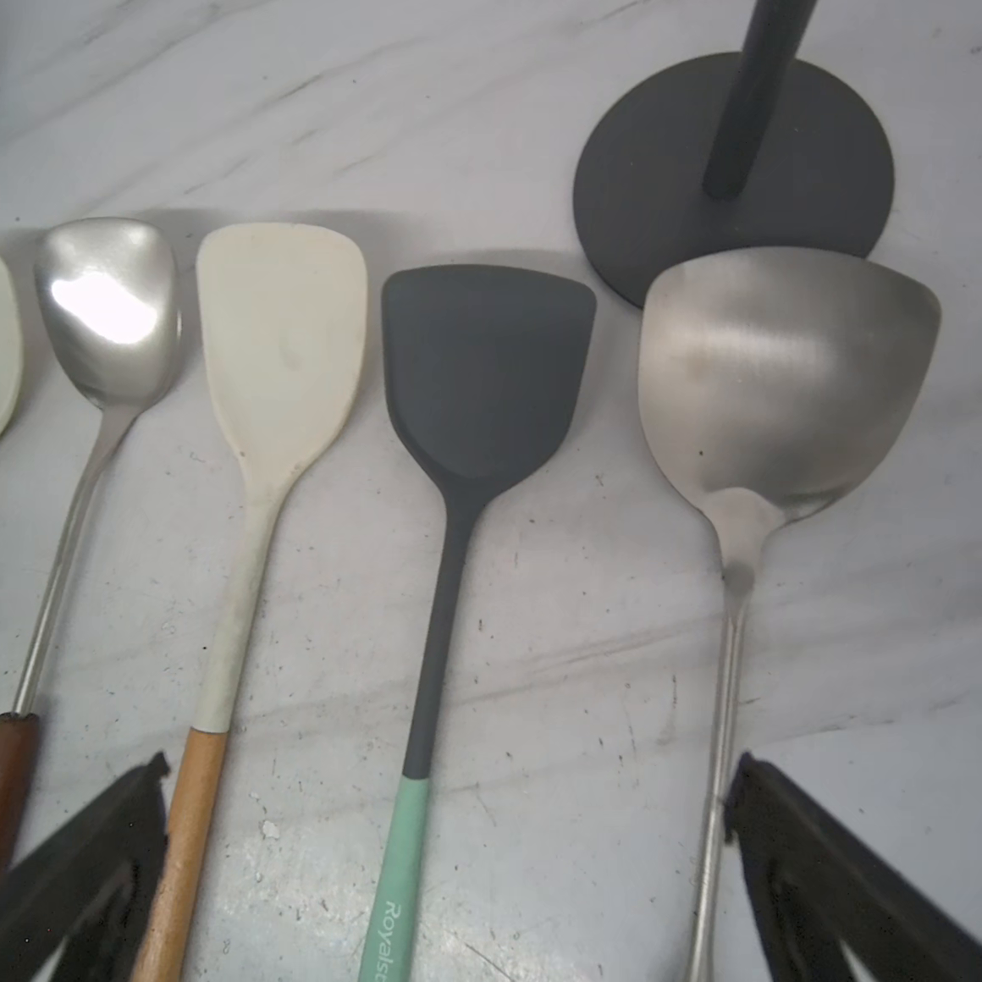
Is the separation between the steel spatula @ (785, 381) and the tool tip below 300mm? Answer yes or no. yes
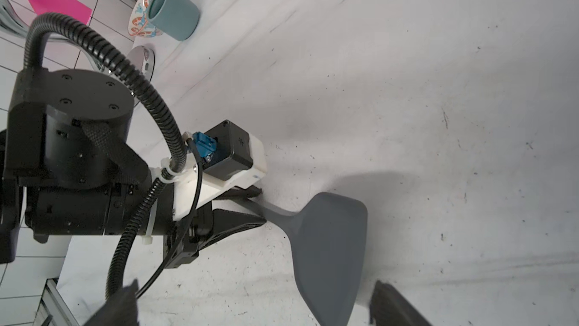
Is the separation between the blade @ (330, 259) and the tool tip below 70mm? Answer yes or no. no
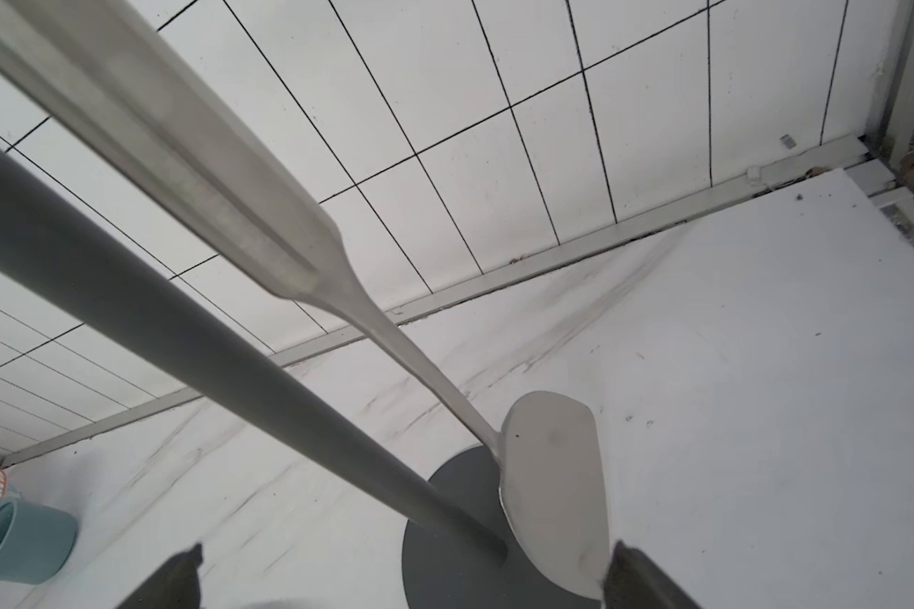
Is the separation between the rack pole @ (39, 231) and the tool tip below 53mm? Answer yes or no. no
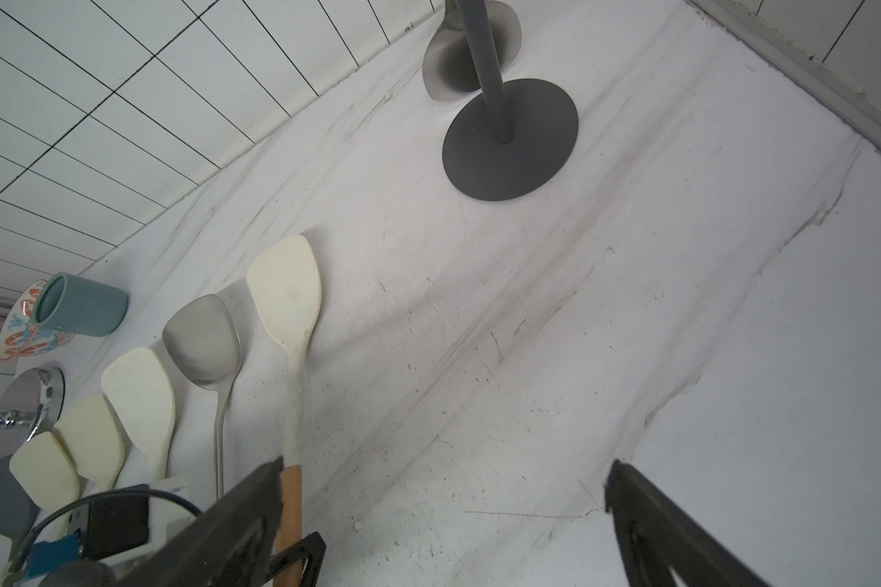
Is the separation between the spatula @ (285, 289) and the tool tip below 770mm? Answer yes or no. yes
